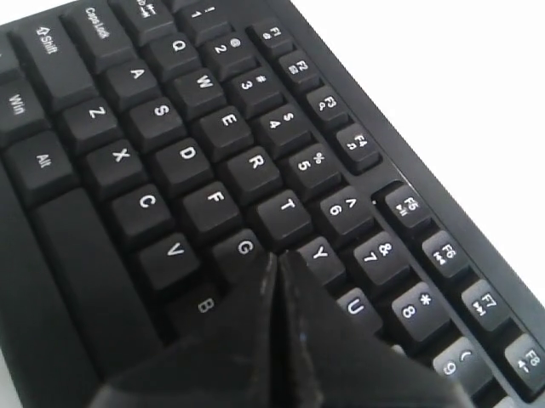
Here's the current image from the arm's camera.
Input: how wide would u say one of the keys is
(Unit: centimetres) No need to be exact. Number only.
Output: 2
